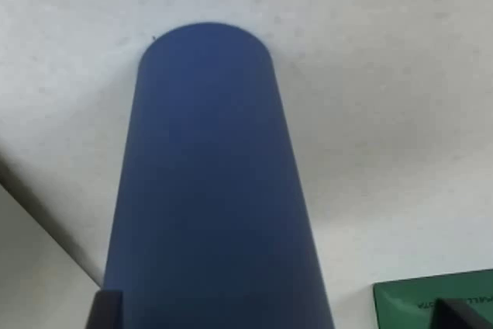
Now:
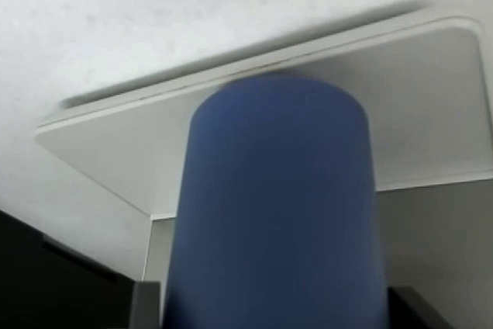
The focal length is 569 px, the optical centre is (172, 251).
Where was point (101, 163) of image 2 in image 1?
out of view
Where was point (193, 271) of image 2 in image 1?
moved
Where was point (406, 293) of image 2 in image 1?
on the gripper
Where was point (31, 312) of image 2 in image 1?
out of view
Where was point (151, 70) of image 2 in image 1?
out of view
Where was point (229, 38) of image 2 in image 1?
out of view
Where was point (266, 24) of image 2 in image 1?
out of view
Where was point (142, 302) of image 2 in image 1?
on the gripper
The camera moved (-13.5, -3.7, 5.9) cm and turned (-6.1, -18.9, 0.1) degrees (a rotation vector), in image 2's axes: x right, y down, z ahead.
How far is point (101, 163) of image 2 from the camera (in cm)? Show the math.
Match in image 1: out of view, so can't triangulate
Estimated depth ~ 26.9 cm
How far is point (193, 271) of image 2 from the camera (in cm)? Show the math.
Match in image 1: it moved, so can't triangulate
Estimated depth ~ 15.5 cm
